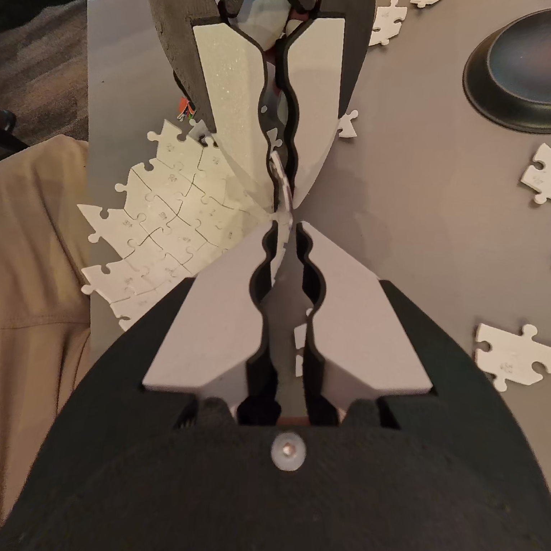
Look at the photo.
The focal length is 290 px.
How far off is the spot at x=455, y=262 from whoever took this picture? 16.1 cm
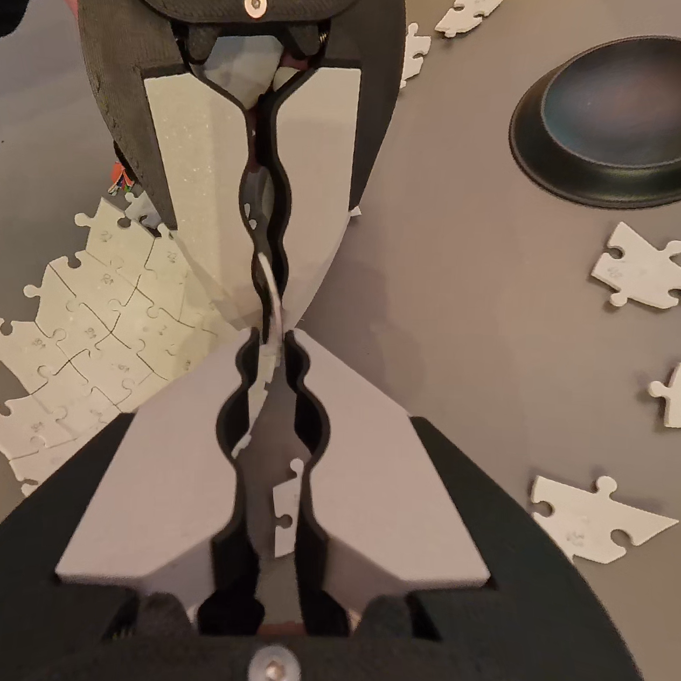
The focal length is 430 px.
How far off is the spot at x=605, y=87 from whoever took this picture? 22.2 cm
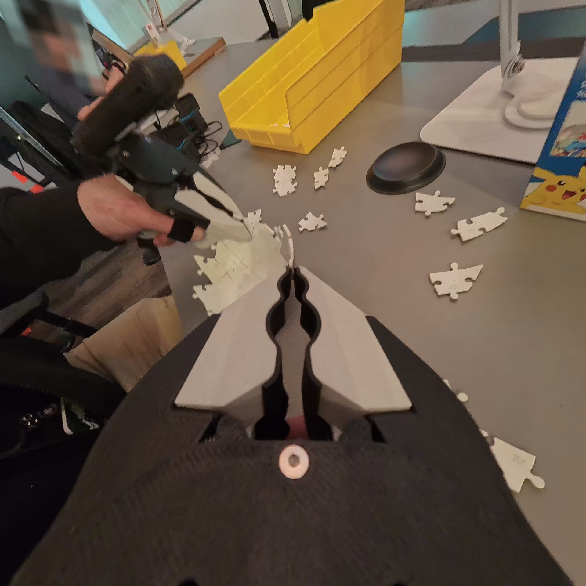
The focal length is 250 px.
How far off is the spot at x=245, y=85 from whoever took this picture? 48.6 cm
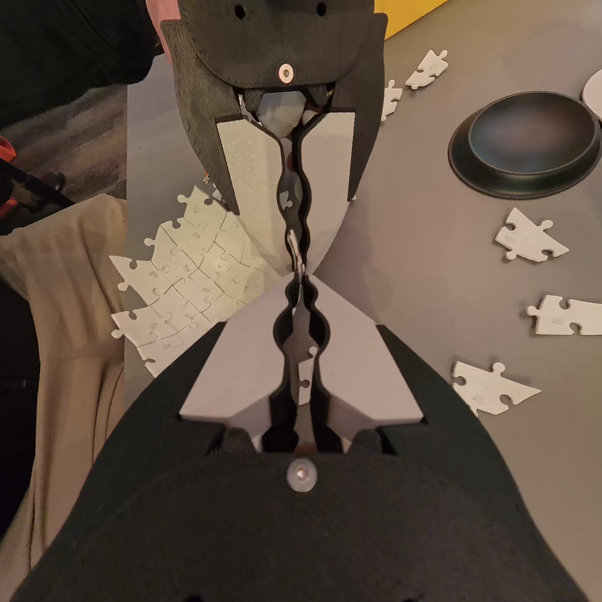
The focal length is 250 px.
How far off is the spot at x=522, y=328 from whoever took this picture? 15.2 cm
